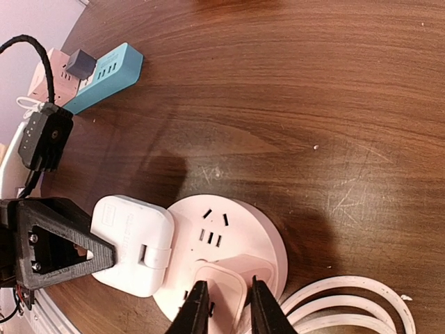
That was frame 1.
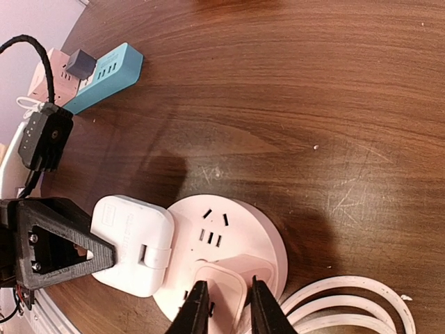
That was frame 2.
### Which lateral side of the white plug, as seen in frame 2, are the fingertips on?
right

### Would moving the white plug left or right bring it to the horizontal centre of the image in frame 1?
right

